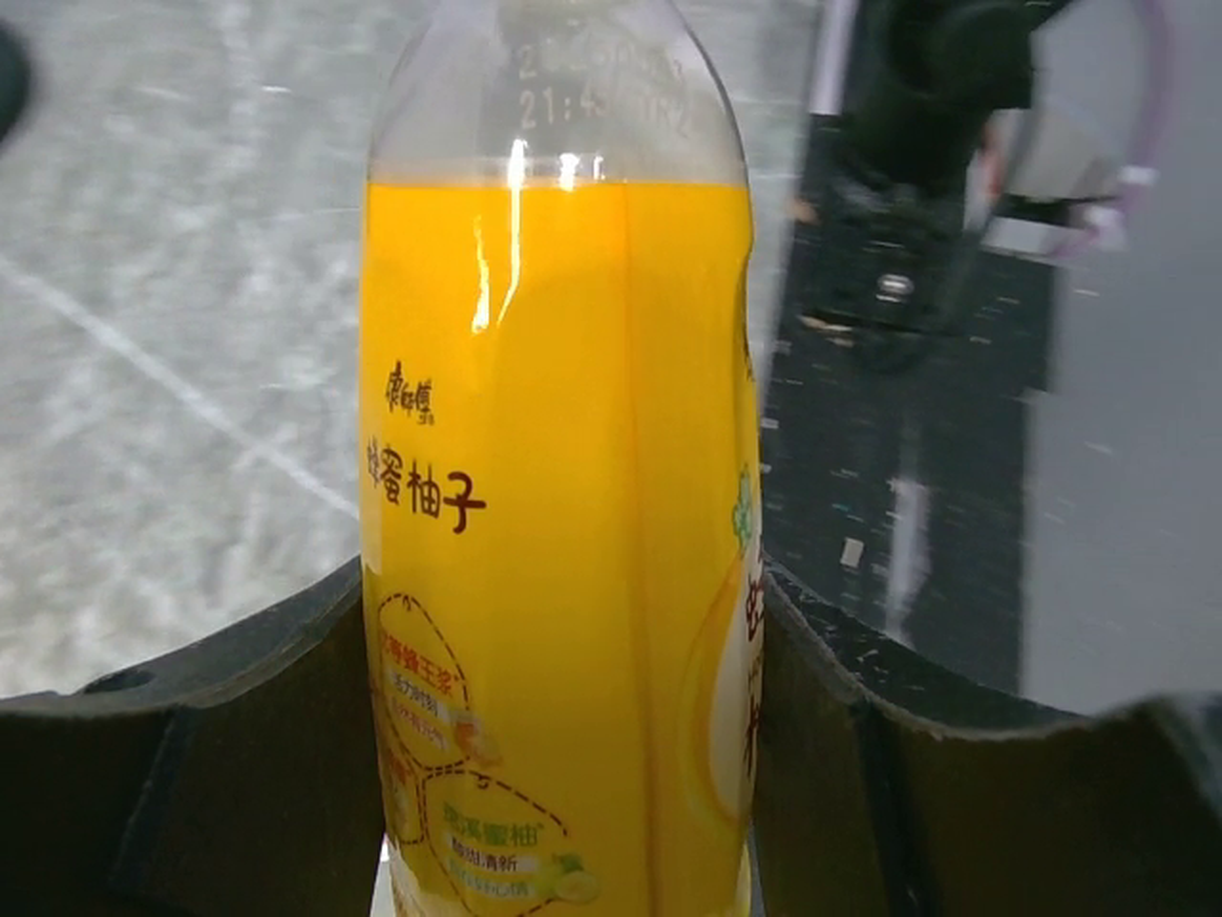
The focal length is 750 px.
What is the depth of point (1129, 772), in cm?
3.7
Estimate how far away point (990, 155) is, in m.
0.369
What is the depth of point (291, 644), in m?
0.088
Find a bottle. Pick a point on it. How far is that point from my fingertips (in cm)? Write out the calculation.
Where the fingertips would meet: pixel (578, 552), depth ≈ 14.9 cm
Bottle: pixel (562, 459), depth ≈ 7.7 cm
Forward = object depth - fingertip depth = 7.7 - 14.9 = -7.2 cm
Right of the fingertips ≈ 0.1 cm
Down from the fingertips ≈ -1.8 cm
Straight-line distance = sqrt(forward^2 + right^2 + down^2) = sqrt((-7.2)^2 + 0.1^2 + (-1.8)^2) = 7.4 cm
